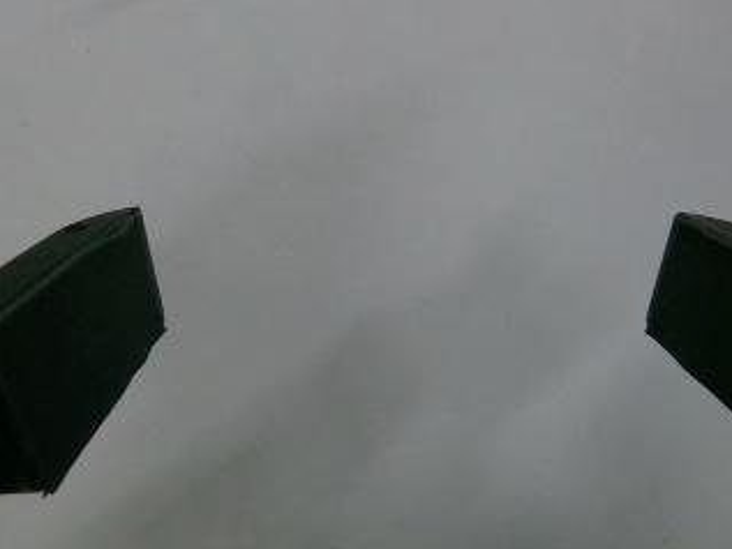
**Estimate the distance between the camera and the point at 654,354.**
It's 14.4cm away.

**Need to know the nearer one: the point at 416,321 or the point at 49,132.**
The point at 416,321.

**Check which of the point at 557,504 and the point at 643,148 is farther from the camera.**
Farther: the point at 643,148

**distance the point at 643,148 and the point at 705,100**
About 3.5cm, straight-line.

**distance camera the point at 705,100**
The point at 705,100 sits about 17.9cm away.

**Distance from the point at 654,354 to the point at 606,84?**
Best guess: 10.2cm.

